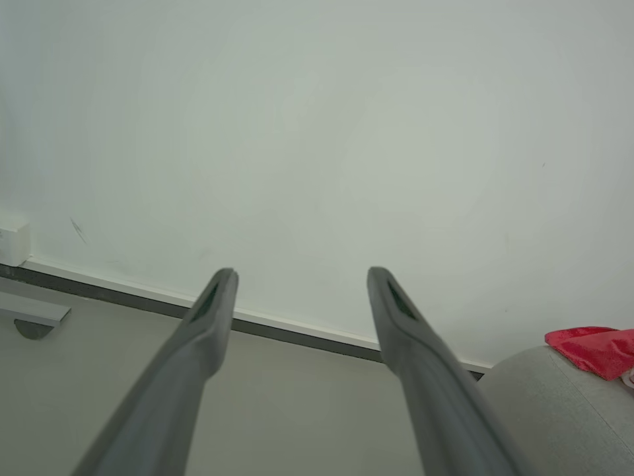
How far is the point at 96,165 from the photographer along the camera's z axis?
0.59 metres

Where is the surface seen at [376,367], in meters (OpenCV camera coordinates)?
(0.161, 0.352, 0.864)

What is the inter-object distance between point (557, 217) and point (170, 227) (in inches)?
33.04

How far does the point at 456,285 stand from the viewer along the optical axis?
2.589 feet

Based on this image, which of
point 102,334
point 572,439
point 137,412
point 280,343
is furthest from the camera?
point 280,343

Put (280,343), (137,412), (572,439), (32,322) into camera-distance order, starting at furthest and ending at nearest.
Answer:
(280,343)
(32,322)
(572,439)
(137,412)

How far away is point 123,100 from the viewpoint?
54.9 cm

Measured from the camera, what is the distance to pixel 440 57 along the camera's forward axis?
1.876ft

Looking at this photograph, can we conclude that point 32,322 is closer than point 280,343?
Yes

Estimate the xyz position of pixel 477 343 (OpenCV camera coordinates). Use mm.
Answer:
(435, 287, 884)

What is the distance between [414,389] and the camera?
0.07 m

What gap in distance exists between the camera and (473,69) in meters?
0.58

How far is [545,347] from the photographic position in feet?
1.98

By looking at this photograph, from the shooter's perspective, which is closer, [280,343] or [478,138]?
[478,138]

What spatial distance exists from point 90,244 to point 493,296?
3.122 ft

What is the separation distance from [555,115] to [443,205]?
257mm

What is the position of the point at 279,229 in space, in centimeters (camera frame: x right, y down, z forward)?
(-8.0, -1.7, 68.5)

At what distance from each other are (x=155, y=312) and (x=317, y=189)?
0.49 m

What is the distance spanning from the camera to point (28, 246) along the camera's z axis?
24.99 inches

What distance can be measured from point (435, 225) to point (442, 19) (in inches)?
14.82

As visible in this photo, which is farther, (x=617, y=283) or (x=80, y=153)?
(x=617, y=283)

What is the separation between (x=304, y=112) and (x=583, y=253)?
72.5cm

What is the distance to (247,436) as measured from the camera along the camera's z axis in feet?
1.91
